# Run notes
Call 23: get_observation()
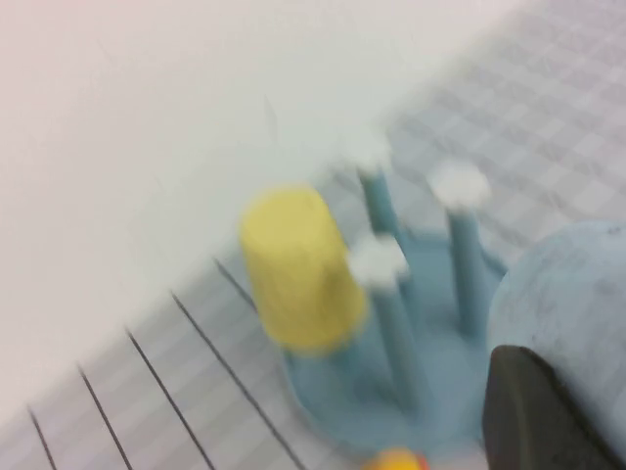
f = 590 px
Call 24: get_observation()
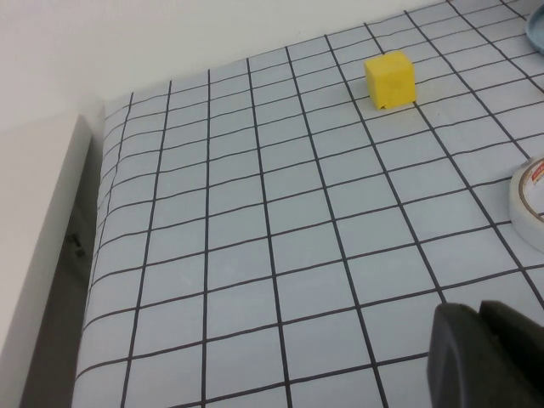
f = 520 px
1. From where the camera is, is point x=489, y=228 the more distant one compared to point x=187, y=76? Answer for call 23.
Yep
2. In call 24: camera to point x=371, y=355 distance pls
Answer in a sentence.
The range from the camera to point x=371, y=355 is 28.2 cm.
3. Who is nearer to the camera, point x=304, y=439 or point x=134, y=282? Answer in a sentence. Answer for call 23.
Of the two, point x=304, y=439 and point x=134, y=282, the one nearest the camera is point x=304, y=439.
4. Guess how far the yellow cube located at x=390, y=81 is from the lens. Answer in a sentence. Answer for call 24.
The range from the camera to the yellow cube located at x=390, y=81 is 44.8 cm.
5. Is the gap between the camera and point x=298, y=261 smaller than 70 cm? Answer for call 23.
Yep
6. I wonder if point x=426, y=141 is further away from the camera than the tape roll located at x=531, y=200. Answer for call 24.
Yep
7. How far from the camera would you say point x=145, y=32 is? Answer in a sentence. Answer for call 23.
Relative to the camera, point x=145, y=32 sits at a depth of 41.9 cm.
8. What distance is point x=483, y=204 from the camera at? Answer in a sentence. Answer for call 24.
Point x=483, y=204 sits 34.7 cm from the camera.
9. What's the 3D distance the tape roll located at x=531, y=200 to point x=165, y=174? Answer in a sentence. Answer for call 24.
In the real scene, the tape roll located at x=531, y=200 and point x=165, y=174 are separated by 29.8 cm, point to point.
